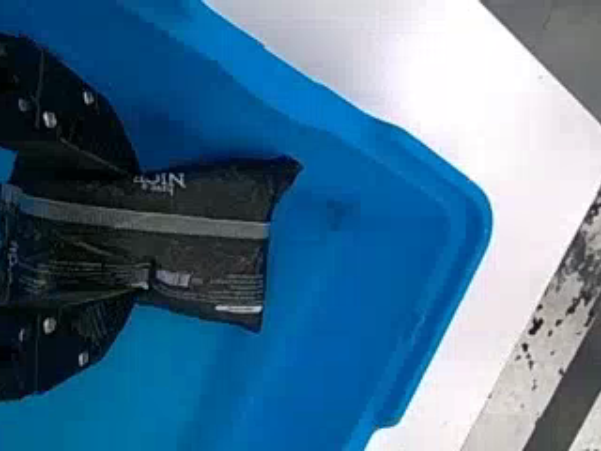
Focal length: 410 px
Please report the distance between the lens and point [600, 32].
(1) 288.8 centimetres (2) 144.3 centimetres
(2) 144.3 centimetres
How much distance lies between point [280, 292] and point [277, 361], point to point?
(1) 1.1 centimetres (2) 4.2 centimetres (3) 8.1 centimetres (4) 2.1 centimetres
(2) 4.2 centimetres
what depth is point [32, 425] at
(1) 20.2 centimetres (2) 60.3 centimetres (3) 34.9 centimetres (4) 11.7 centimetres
(1) 20.2 centimetres
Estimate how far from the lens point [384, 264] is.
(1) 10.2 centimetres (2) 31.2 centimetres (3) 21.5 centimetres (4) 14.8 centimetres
(3) 21.5 centimetres
